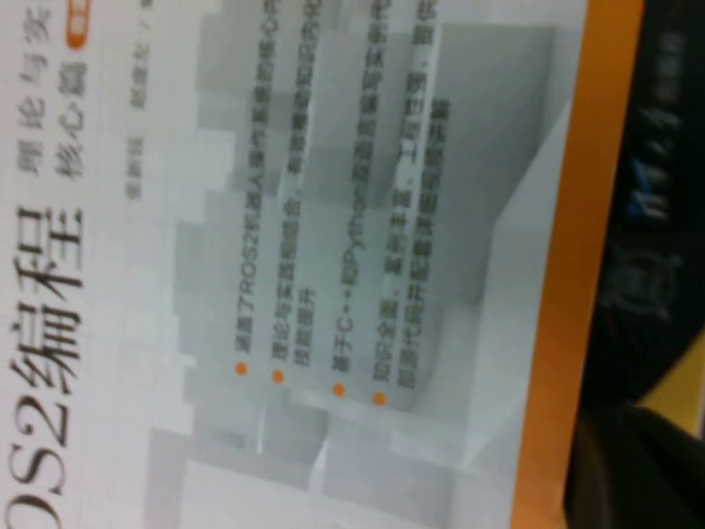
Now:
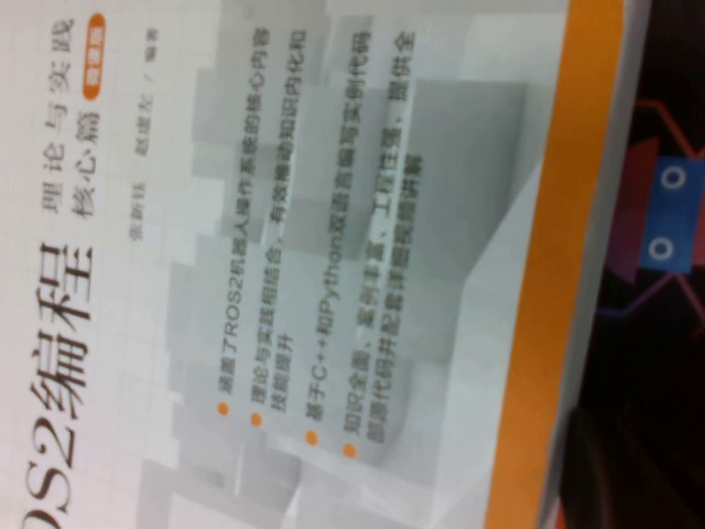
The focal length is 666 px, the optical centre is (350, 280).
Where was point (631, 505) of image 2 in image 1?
on the gripper
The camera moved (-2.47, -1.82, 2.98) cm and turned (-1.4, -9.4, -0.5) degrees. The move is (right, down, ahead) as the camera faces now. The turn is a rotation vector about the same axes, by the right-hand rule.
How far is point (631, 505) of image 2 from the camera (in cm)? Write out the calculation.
Match in image 1: it moves with the camera, so can't triangulate
Depth by eye ≈ 8.3 cm
